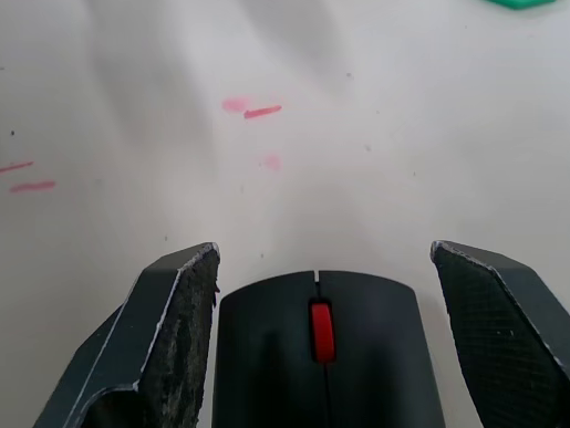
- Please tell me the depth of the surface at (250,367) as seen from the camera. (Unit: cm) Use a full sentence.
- The camera is separated from the surface at (250,367) by 10.6 centimetres.
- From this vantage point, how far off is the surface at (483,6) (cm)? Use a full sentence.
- Measured from the camera, the surface at (483,6) is 18.1 centimetres away.
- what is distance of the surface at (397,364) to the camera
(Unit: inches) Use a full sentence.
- The distance between the lens and the surface at (397,364) is 4.1 inches.
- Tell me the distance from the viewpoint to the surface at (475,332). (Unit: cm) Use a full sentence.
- From the lens, the surface at (475,332) is about 8.7 centimetres away.
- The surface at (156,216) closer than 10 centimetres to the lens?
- No
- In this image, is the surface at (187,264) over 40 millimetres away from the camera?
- Yes
